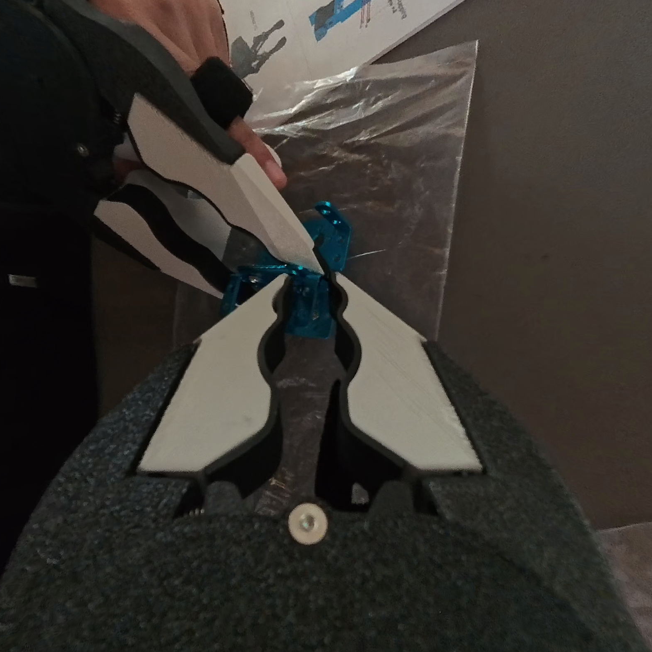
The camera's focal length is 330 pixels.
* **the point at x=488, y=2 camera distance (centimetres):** 15
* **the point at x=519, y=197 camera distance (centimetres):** 15
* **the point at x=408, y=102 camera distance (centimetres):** 17
